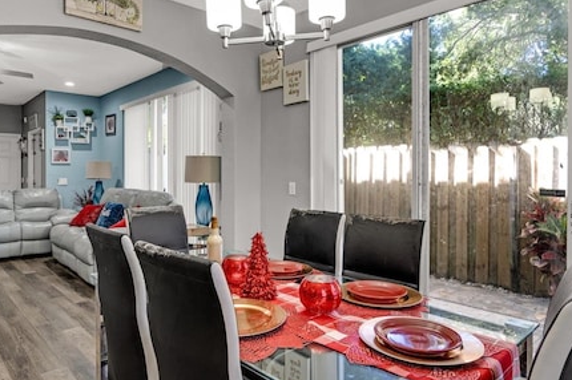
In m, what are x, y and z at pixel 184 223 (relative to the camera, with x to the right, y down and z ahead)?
(-0.64, 0.21, 2.42)

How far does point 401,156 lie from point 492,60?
2.74ft

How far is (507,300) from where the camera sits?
2.62 meters

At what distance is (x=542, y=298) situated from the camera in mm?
2510

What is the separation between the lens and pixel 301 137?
3517 millimetres

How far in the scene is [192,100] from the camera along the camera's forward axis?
4.94 m

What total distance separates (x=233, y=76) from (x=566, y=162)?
2.57 meters

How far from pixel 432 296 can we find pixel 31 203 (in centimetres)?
557

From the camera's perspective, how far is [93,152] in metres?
7.12

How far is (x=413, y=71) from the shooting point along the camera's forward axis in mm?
2828

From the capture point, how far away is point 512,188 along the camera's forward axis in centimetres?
252

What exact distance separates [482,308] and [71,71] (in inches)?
220

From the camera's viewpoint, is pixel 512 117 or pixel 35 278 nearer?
pixel 512 117

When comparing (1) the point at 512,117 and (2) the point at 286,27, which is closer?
(2) the point at 286,27

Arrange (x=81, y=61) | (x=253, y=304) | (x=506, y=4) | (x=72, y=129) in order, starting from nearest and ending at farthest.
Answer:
(x=253, y=304) < (x=506, y=4) < (x=81, y=61) < (x=72, y=129)

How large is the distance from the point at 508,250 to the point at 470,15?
4.91 ft

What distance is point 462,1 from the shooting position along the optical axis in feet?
8.19

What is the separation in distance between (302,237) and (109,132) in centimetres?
575

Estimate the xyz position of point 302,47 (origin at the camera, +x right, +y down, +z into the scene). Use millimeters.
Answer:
(137, -1280, 3469)

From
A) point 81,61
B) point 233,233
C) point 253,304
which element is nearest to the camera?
point 253,304

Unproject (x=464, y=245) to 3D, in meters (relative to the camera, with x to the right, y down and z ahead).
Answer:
(1.16, 0.35, 2.76)

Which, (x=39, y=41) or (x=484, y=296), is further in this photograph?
(x=39, y=41)

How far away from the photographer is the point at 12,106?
7.76 metres
